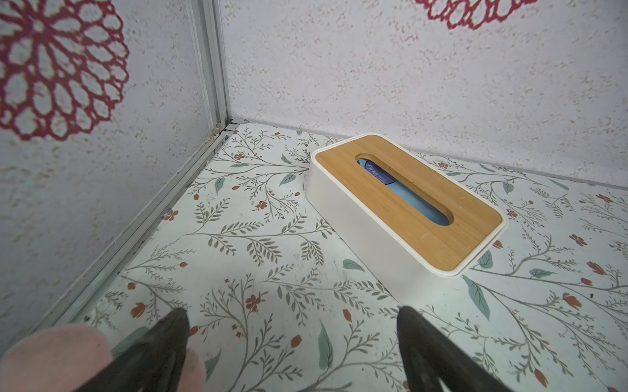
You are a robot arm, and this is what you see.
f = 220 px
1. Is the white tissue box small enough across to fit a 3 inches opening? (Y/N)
N
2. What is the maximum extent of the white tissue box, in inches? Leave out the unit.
6.8
